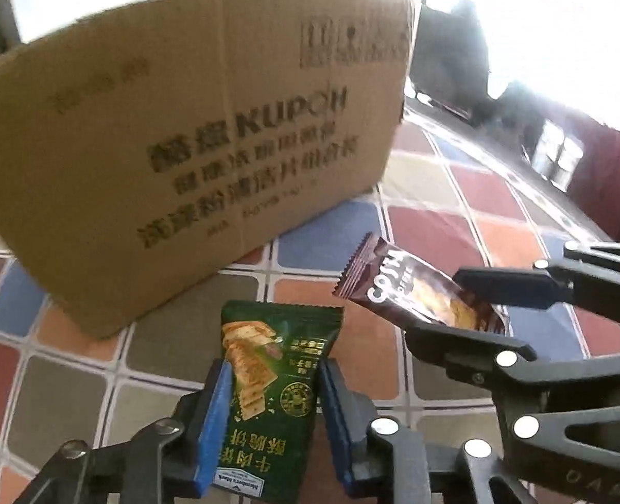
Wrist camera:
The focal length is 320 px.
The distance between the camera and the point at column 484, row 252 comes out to 21 cm.
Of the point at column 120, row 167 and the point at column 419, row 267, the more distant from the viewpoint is the point at column 419, row 267.
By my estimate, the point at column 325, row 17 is 11 cm from the camera.
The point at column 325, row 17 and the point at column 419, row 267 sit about 12 cm from each other.
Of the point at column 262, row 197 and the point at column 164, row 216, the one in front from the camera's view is the point at column 164, row 216.
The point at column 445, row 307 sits 14 cm from the camera.
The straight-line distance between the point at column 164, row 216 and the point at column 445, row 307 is 13 cm.
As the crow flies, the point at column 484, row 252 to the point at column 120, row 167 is 23 cm.
